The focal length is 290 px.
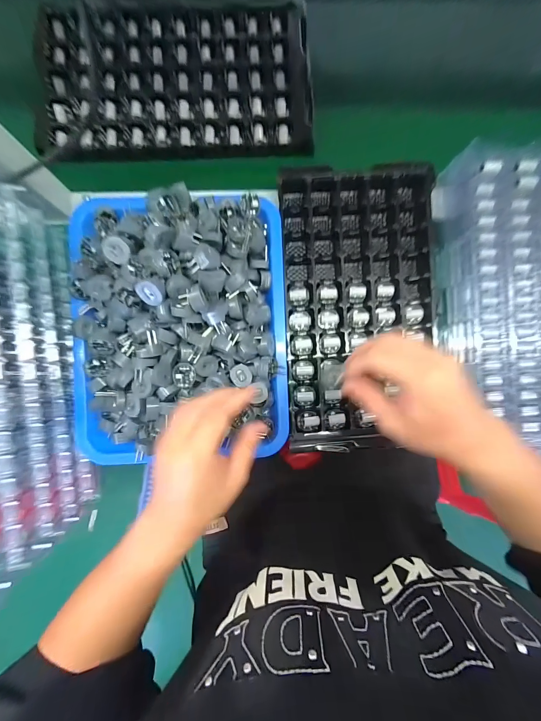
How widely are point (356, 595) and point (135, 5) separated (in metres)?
0.75

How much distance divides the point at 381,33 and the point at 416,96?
28.6 cm

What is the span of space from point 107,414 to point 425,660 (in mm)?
382

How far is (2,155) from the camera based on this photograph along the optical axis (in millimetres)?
303

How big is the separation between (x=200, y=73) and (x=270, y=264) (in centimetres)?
28.3

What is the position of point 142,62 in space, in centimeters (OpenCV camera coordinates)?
(-17.2, -39.9, 41.9)

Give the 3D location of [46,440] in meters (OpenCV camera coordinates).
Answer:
(-0.241, 0.087, 0.319)

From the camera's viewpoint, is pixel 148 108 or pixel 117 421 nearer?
pixel 117 421

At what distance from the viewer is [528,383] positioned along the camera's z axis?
0.35 m

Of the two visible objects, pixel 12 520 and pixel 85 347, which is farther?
pixel 85 347

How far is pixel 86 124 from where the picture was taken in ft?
1.34

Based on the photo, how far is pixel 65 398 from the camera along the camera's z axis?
1.169 ft

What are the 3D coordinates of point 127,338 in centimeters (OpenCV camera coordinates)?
(-17.1, -2.5, 35.8)

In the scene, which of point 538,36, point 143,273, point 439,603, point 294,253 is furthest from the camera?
point 538,36

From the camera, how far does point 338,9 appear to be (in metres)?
1.25

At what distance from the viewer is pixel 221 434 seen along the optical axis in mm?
253

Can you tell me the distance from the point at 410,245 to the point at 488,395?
0.726 feet

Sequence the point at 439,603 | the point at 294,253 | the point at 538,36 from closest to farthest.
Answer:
the point at 439,603, the point at 294,253, the point at 538,36

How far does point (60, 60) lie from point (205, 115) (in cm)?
20.3

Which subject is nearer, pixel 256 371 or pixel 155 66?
pixel 256 371

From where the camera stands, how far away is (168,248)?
325mm

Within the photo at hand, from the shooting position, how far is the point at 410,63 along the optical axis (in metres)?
1.34

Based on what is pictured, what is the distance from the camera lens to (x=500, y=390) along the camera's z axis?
0.35 meters
